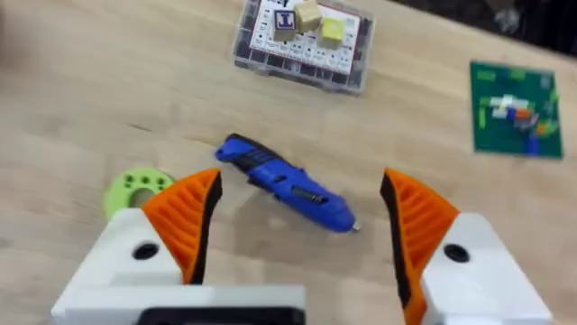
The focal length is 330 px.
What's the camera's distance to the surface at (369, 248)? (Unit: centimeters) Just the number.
46.5

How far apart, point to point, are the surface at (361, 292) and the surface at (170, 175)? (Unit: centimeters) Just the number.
30.3

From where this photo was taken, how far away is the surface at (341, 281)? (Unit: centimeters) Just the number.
45.1

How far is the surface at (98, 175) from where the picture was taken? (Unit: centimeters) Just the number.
42.7

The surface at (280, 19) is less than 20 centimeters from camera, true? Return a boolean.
False

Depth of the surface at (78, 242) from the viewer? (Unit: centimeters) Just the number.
41.2

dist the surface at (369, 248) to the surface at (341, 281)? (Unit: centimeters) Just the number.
6.0

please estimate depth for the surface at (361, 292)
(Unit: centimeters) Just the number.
45.2

